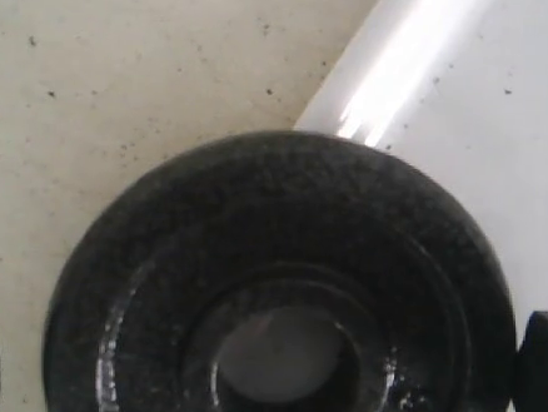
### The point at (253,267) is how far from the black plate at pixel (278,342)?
2.6 cm

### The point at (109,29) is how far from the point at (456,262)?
8.7 cm

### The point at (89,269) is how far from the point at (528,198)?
9.2 cm

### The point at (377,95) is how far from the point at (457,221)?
3.2 cm

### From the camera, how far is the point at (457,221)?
11.3 cm

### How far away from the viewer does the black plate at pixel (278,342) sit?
13.2 cm

